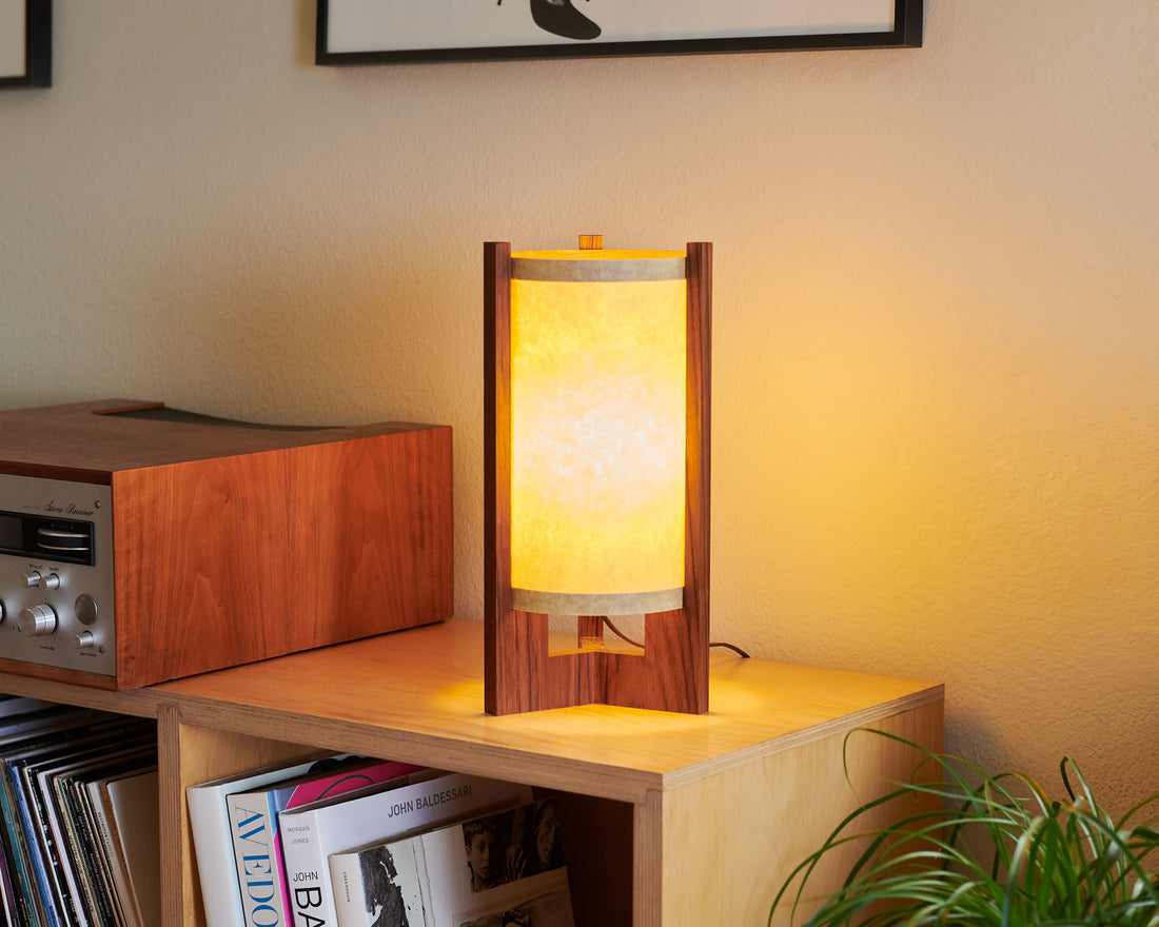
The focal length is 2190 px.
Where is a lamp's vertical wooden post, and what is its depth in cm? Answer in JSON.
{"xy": [497, 474], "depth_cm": 166.8}
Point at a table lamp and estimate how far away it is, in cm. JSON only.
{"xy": [598, 475], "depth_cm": 164.6}
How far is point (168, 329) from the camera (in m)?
2.236
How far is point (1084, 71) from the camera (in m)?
1.732
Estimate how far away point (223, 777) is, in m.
1.760
